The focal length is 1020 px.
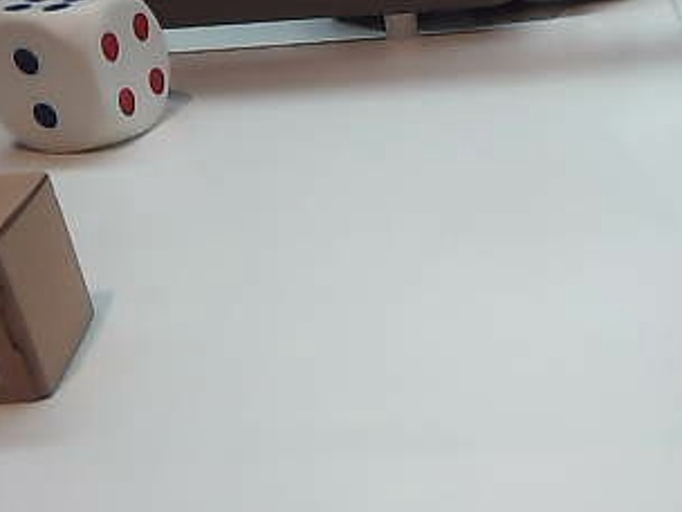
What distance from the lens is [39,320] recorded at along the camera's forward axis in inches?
15.76

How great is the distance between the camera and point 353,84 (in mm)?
681

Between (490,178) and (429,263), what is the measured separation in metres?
0.091

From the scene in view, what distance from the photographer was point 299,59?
745 mm

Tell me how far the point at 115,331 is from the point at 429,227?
149 millimetres

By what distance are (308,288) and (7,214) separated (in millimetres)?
124

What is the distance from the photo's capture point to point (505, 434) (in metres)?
0.341

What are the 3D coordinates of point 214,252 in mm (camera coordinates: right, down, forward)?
(-59, -1, 495)

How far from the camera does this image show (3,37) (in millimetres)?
611

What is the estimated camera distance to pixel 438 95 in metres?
0.642

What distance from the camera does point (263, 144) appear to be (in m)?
0.608

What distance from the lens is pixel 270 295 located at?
0.450 metres

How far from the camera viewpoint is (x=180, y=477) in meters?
0.348

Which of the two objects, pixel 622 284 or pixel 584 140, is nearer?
pixel 622 284

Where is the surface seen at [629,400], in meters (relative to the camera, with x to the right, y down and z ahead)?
(0.101, 0.051, 0.347)

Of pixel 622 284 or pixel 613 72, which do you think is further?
pixel 613 72

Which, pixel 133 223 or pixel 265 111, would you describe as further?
pixel 265 111

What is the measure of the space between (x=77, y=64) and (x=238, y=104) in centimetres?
10.8

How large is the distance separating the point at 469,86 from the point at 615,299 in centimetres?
27.9

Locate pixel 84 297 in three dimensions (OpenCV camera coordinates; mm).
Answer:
(-106, 18, 445)

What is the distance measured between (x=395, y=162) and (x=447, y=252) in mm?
110

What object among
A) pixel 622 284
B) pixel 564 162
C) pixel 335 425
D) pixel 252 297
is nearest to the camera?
pixel 335 425

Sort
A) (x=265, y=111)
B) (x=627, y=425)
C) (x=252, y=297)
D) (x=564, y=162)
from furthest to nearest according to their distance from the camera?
(x=265, y=111), (x=564, y=162), (x=252, y=297), (x=627, y=425)
